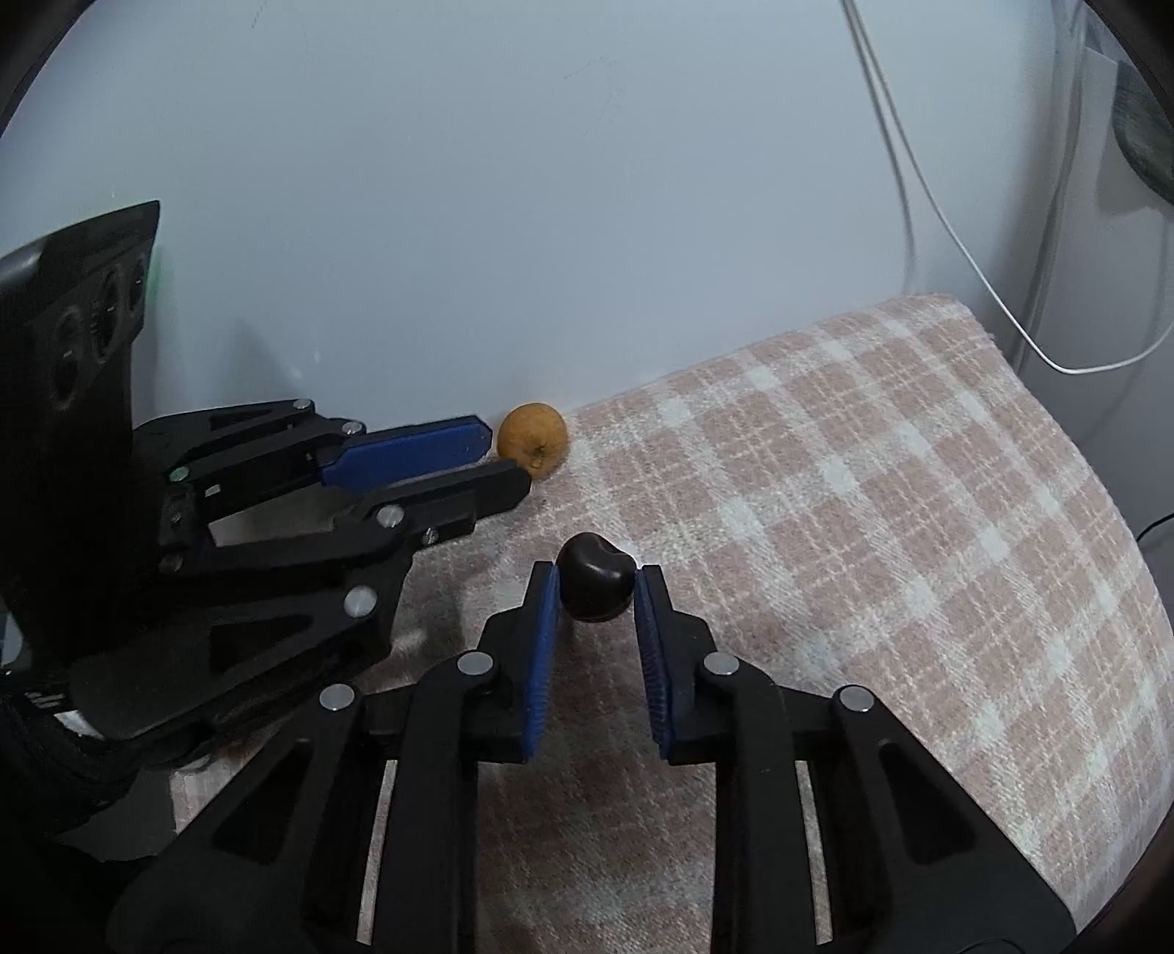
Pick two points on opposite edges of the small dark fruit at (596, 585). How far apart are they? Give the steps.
Real span ≈ 2.5 cm
Opposite edges: (596, 534), (596, 622)
Apparent span = 622 - 534 = 88 px
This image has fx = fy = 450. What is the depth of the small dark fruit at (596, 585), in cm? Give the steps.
Depth = focal length · real span / apparent span = 450 · 2.5 / 88 = 12.8 cm
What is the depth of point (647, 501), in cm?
14.6
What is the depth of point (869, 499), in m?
0.126
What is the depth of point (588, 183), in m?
0.120
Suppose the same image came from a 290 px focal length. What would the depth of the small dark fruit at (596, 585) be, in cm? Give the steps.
Depth = focal length · real span / apparent span = 290 · 2.5 / 88 = 8.2 cm
